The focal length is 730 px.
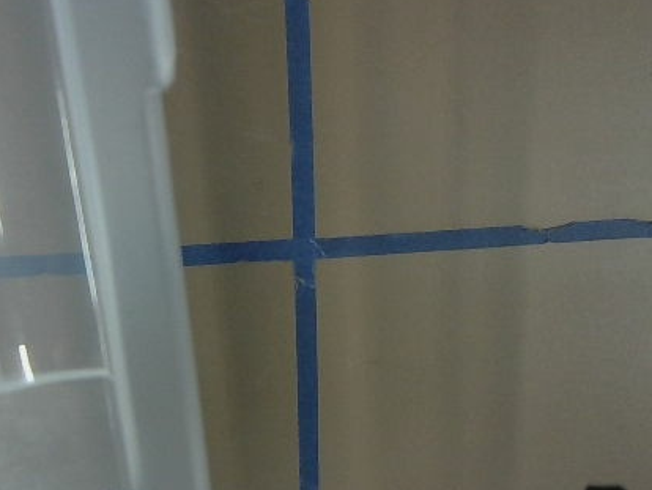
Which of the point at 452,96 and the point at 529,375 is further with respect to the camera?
the point at 529,375

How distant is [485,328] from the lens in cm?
36.0

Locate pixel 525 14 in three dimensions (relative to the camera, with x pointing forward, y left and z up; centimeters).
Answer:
(31.1, -8.5, 9.8)

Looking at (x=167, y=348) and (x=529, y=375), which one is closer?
(x=167, y=348)

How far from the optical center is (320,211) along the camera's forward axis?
32.8 cm

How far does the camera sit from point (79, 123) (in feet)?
0.98

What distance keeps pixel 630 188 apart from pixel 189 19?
21.5 centimetres

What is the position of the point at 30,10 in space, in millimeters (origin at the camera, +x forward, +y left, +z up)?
(283, 116, 93)

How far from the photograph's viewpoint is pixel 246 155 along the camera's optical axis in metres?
0.32

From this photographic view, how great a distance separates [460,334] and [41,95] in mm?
220

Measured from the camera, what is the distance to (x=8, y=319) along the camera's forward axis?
32.4 cm

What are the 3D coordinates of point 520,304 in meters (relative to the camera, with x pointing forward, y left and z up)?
(0.358, -0.095, -0.029)

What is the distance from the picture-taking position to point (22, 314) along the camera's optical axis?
32.4cm

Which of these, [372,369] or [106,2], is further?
[372,369]

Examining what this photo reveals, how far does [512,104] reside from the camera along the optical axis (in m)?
0.32

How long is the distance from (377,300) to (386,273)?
0.046 feet

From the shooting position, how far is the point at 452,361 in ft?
1.19

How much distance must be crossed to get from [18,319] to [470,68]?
22.9 centimetres

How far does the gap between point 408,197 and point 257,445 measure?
0.14 meters

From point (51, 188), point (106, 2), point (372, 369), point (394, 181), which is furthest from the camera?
point (372, 369)

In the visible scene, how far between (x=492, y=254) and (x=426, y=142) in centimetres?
6.5

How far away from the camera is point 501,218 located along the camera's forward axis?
341 millimetres

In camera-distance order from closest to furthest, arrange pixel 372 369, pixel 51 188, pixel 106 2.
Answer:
pixel 106 2 < pixel 51 188 < pixel 372 369
